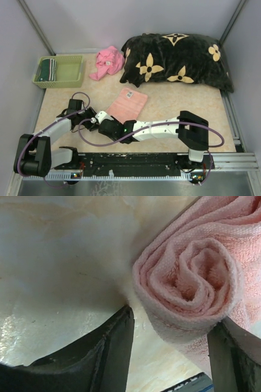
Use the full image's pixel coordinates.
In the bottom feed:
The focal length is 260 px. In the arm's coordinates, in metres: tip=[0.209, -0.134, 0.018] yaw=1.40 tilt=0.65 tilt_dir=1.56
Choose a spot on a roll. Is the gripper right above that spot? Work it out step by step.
Roll: at (189, 283)
Going straight down, the gripper lands at: (168, 311)
Gap right in the image ≈ 0.004 m
Gap up in the image ≈ 0.030 m
Image right, in the arm's axes = (cos(yaw), sin(yaw)) = (cos(1.40), sin(1.40)) = (0.170, 0.985)
Image up, in the arm's axes = (-sin(yaw), cos(yaw)) = (-0.985, 0.170)
Move = gap right × image right + gap up × image up = 0.004 × (0.170, 0.985) + 0.030 × (-0.985, 0.170) = (-0.029, 0.009) m
New position = tip + move = (0.209, -0.134) + (-0.029, 0.009) = (0.180, -0.125) m
Distance to move = √((-0.029)² + 0.009²) = 0.030 m
Lined up (within 0.02 m)? 0.030 ≥ 0.02, so no
